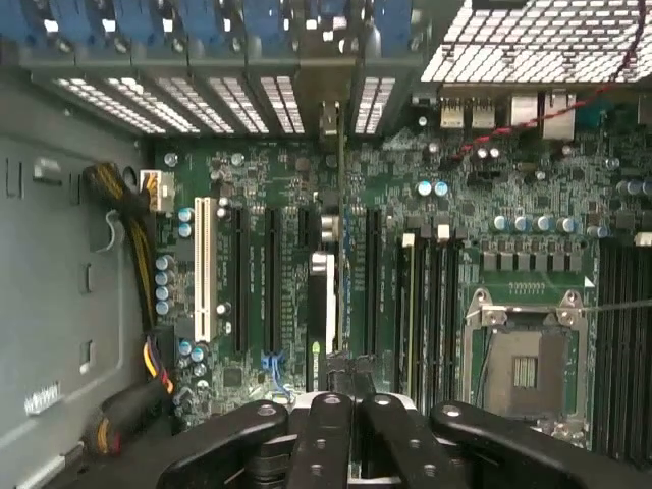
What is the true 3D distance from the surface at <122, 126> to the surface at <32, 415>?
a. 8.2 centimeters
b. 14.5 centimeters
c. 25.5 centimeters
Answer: b
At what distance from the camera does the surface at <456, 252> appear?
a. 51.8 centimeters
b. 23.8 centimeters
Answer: b
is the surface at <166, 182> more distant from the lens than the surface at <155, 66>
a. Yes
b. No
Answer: a
